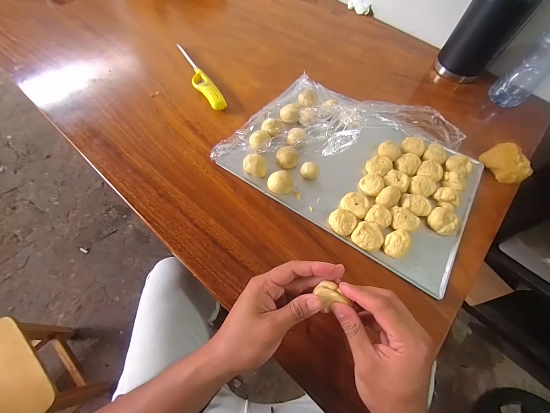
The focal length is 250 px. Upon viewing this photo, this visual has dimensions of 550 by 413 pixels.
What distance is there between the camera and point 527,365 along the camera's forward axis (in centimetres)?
104.5

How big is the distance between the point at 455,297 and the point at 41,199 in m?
1.771

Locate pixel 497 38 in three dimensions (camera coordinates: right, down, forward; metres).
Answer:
(0.527, -0.398, 0.590)

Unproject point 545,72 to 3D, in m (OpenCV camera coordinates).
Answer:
(0.628, -0.311, 0.577)

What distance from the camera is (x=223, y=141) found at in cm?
50.0

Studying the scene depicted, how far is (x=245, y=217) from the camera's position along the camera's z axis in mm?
437

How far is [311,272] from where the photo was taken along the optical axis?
277 mm

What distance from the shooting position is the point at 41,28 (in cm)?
65.1

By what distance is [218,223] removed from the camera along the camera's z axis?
429 millimetres

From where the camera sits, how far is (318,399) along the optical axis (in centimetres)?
33.0

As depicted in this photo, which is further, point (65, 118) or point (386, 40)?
point (386, 40)

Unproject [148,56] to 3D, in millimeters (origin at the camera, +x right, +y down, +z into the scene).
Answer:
(-331, -391, 651)

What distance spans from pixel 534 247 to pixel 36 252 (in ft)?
6.266

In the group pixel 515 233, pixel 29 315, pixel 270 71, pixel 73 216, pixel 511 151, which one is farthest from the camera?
pixel 73 216

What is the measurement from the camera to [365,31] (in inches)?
29.62

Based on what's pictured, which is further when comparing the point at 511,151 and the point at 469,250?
the point at 511,151

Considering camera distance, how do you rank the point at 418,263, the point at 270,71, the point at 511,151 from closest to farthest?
the point at 418,263, the point at 511,151, the point at 270,71

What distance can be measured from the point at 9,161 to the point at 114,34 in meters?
1.334

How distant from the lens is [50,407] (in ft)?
2.076

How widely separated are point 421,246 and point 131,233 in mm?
1227

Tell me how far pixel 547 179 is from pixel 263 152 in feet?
2.639

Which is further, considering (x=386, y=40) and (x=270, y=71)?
(x=386, y=40)

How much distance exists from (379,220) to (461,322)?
1042 mm
